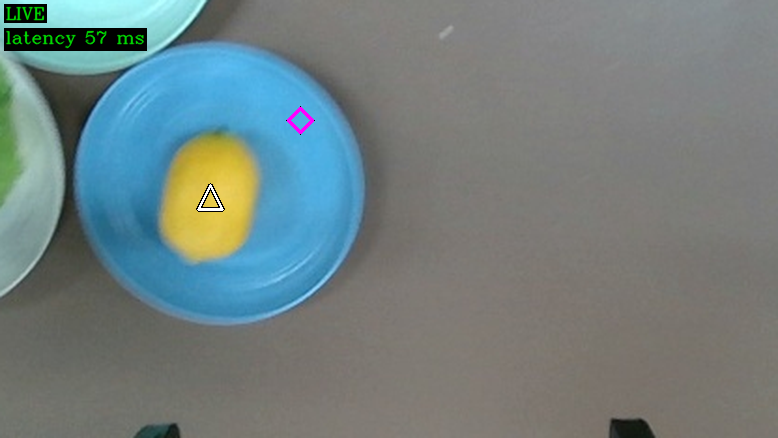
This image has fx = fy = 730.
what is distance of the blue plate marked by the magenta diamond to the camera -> I'd say 0.498 metres.
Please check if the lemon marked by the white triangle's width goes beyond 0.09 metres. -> Nope
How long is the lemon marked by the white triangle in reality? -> I'd say 0.084 metres.
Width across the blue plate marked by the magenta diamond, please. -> It measures about 0.199 metres.
